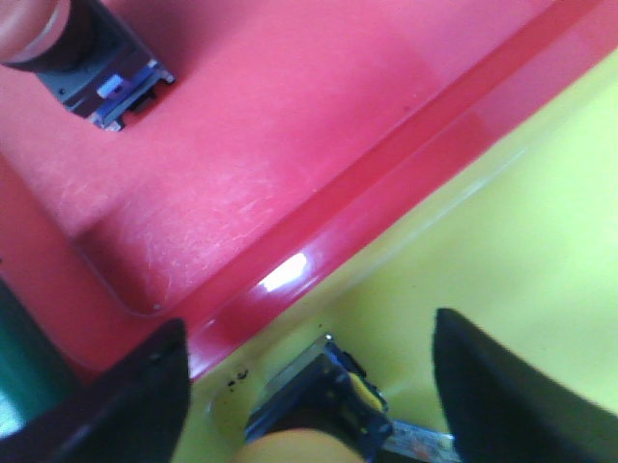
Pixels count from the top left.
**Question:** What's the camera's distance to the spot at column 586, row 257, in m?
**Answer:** Roughly 0.171 m.

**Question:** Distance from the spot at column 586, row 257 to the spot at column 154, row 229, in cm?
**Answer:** Roughly 15.6 cm.

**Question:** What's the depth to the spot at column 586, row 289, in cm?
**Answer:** Roughly 17.1 cm.

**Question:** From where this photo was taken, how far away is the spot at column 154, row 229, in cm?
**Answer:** Roughly 17.6 cm.

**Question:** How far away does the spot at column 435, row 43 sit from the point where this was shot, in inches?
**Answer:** Roughly 6.7 in.

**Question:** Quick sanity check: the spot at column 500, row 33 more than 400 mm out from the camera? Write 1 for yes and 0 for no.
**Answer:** 0

